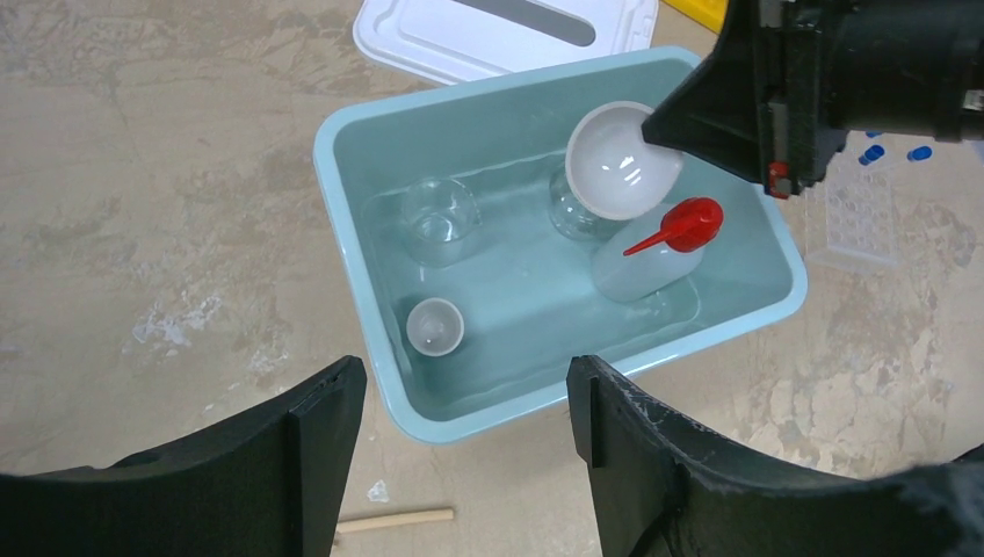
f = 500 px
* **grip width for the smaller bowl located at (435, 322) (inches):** 1.7
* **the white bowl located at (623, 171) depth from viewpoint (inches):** 11.5
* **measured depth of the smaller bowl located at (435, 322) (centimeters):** 39.5
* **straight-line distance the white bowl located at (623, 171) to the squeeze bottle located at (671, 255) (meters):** 0.100
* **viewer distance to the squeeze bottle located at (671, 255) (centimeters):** 36.4
